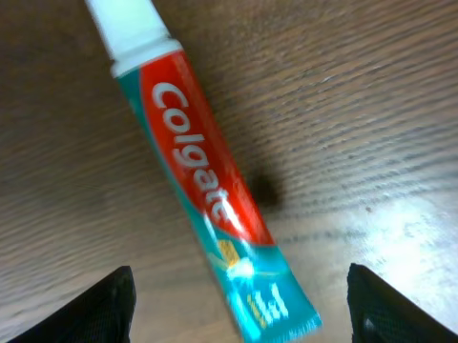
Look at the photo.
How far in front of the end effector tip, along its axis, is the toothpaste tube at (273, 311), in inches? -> ~0.7 inches
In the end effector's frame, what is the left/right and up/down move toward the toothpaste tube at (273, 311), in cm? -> right by 1.6 centimetres; down by 3.2 centimetres
